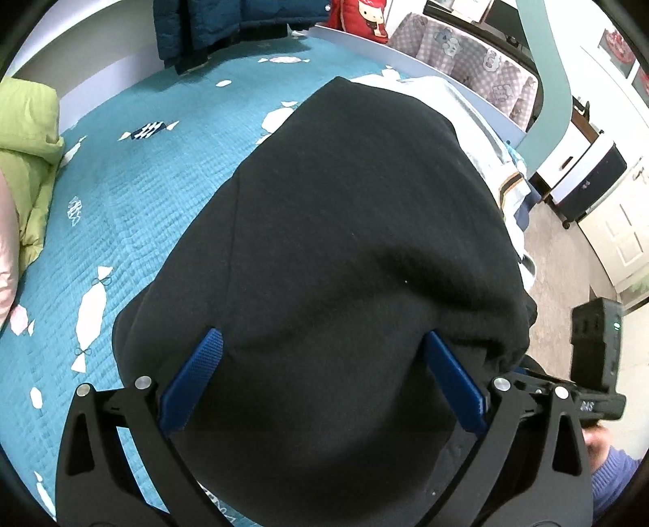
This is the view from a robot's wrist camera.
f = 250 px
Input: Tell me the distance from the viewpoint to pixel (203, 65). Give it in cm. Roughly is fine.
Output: 59cm
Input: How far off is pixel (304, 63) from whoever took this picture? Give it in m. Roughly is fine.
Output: 0.63m
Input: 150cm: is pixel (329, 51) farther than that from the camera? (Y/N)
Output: N
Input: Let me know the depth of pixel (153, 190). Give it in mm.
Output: 350mm
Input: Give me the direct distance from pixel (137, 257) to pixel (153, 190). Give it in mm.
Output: 132mm
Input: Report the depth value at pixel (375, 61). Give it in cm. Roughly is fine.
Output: 72cm
